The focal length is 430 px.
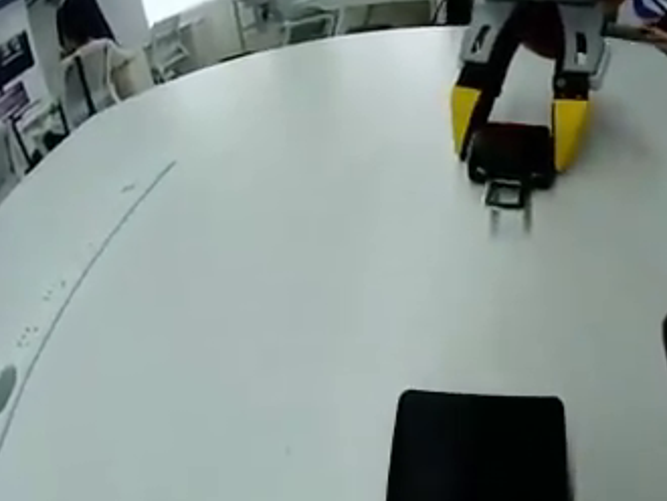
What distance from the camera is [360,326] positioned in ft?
0.604

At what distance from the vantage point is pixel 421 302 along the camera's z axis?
0.186 meters

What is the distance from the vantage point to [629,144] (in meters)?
0.260

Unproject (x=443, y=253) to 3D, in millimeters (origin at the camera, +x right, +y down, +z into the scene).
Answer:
(54, 1, 206)

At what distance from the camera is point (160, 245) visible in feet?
0.945

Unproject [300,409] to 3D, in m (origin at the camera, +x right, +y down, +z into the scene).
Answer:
(-0.015, 0.061, 0.160)

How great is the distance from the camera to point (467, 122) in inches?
10.16

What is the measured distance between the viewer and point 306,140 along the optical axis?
0.351 meters

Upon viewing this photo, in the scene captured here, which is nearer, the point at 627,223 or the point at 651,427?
the point at 651,427

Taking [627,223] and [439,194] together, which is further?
[439,194]

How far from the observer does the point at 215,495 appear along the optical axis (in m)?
0.141

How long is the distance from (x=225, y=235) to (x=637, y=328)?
0.776 ft

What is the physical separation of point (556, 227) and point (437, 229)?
0.064 m

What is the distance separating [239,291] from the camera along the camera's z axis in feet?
0.735

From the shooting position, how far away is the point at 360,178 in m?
0.280

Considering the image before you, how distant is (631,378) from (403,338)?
9.5 centimetres

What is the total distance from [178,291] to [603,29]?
1.030ft

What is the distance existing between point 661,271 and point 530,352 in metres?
0.088

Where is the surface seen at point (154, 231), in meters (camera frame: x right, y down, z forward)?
(-0.138, -0.020, 0.308)

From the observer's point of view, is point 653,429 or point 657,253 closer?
point 653,429

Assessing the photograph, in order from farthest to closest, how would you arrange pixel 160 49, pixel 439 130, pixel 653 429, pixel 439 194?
pixel 160 49
pixel 439 130
pixel 439 194
pixel 653 429

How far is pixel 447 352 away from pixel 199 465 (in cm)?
11.3

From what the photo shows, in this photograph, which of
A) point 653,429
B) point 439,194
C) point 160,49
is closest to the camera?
point 653,429
